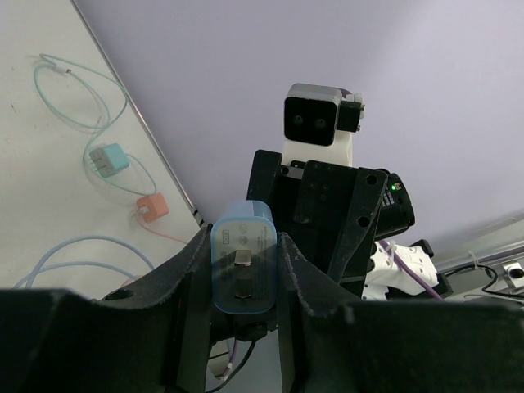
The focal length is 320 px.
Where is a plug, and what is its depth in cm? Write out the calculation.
Location: (110, 159)
Endpoints: (103, 146), (117, 173)
Size in pixels = √((117 - 103)² + (173 - 146)²) = 30 px
Real size ≈ 4.4 cm
Depth = focal length · real size / size in pixels = 320 · 4.4 / 30 = 46.9 cm
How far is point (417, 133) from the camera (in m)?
0.702
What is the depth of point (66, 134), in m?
0.441
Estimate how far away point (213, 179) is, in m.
0.768
